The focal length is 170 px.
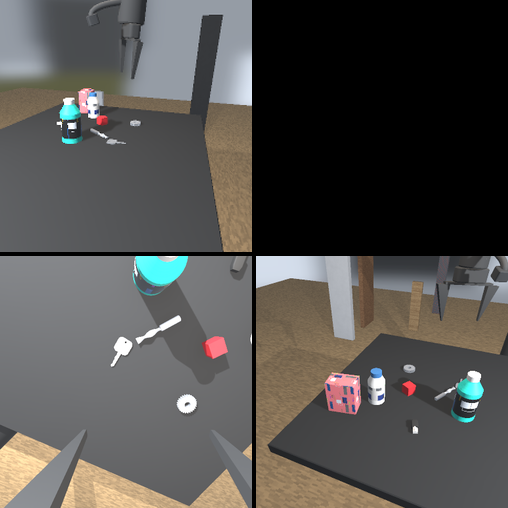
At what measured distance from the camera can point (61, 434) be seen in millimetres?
372

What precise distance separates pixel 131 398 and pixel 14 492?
6.427 feet

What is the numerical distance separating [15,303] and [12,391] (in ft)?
0.53

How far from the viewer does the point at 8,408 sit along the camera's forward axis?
352 millimetres

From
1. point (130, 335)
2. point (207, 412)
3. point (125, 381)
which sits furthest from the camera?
point (207, 412)

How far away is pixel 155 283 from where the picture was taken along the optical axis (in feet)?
0.66

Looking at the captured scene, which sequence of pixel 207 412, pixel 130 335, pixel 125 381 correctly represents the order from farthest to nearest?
pixel 207 412 → pixel 125 381 → pixel 130 335

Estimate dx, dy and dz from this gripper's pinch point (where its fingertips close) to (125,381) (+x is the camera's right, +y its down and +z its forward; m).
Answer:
(-0.020, -0.044, 0.190)

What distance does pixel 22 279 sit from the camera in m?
0.28

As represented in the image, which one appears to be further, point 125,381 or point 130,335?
point 125,381

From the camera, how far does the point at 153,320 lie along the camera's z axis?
296 mm

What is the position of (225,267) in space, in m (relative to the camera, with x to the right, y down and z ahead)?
(0.164, -0.189, 0.268)

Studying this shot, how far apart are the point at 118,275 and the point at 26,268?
14.2 cm

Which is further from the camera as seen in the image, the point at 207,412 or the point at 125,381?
the point at 207,412

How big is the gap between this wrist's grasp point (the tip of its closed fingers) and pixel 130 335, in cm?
20.5

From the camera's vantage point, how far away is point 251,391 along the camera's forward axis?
1.119 feet

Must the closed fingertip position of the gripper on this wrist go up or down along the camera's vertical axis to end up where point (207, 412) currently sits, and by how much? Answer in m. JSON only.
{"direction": "down", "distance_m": 0.024}

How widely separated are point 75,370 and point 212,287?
283mm

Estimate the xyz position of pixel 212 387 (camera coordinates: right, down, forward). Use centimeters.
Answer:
(18.1, 1.3, 33.8)

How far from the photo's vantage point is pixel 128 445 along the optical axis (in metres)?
0.38

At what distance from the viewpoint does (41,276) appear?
0.28 m

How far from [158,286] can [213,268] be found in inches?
5.23

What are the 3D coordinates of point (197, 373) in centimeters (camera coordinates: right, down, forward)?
(14.4, -1.7, 32.8)

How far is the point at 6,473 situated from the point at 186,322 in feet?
6.48

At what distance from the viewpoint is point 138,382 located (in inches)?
13.14
